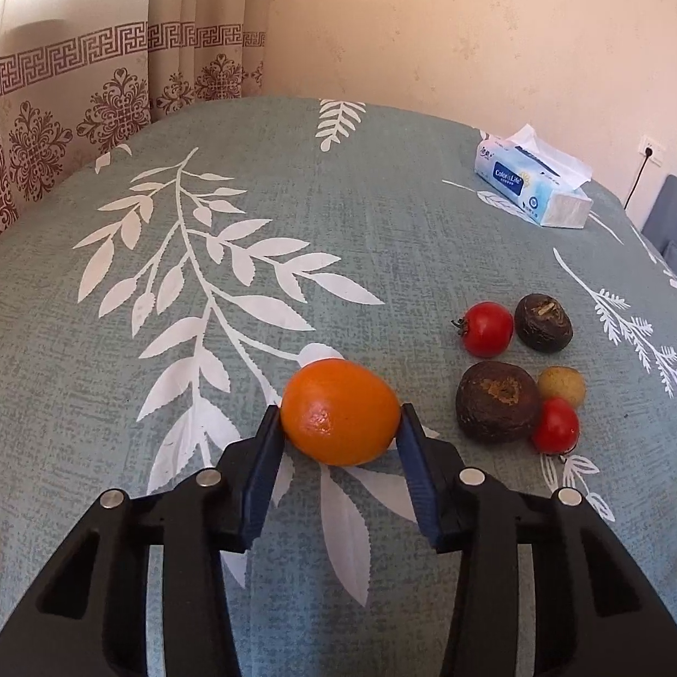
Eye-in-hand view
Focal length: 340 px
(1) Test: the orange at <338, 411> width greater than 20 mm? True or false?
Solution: True.
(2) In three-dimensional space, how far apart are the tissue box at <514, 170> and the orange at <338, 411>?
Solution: The distance is about 326 mm.
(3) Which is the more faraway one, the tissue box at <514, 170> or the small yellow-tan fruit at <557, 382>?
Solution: The farther one is the tissue box.
